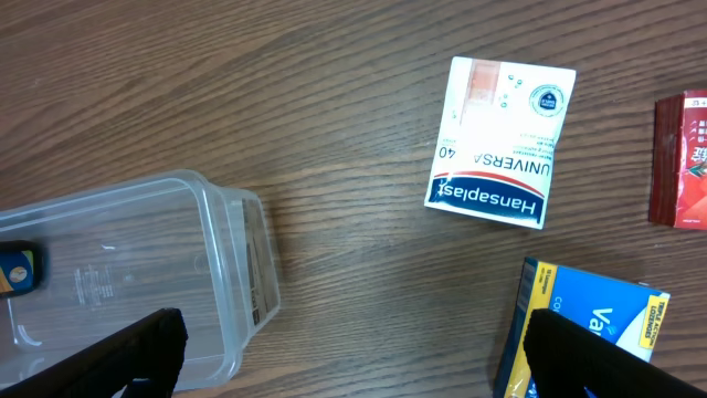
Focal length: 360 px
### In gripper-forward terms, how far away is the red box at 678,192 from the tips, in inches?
The red box at 678,192: 5.4 inches.

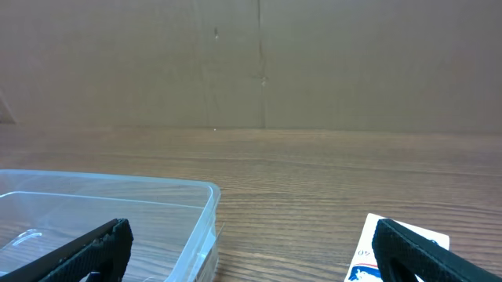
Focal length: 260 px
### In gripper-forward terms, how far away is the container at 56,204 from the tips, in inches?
The container at 56,204: 7.8 inches.

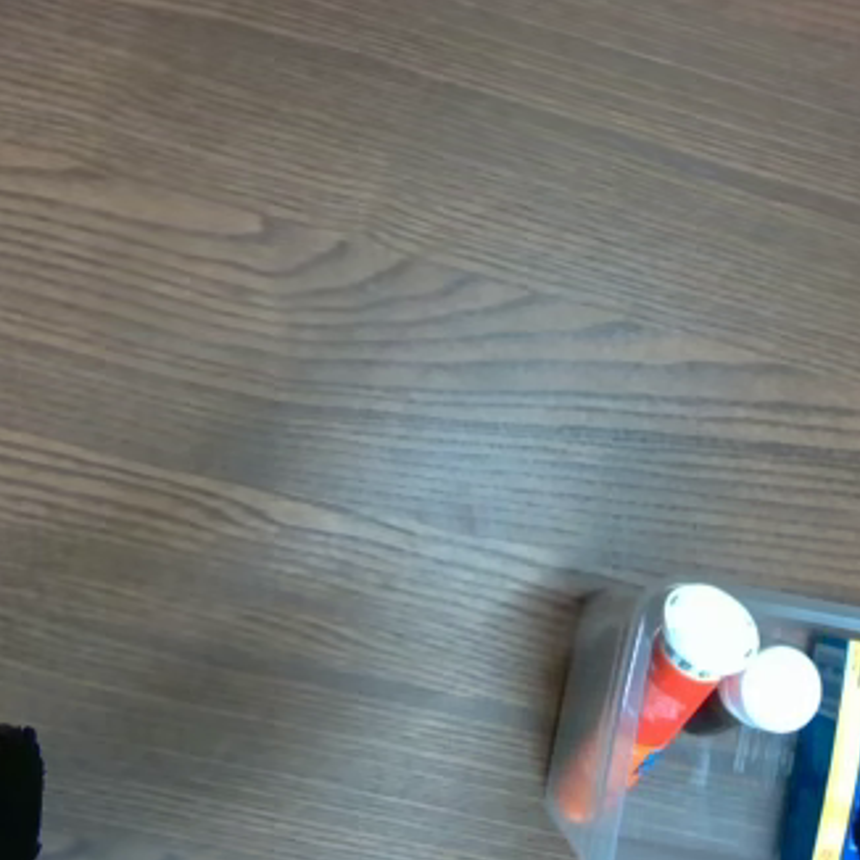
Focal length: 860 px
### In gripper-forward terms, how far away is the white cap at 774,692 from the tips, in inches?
The white cap at 774,692: 6.3 inches.

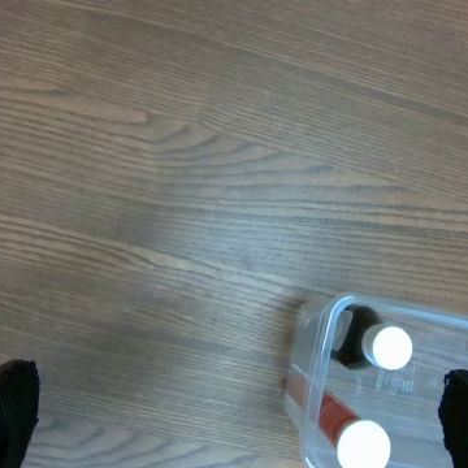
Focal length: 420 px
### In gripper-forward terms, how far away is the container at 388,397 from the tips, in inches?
The container at 388,397: 9.0 inches.

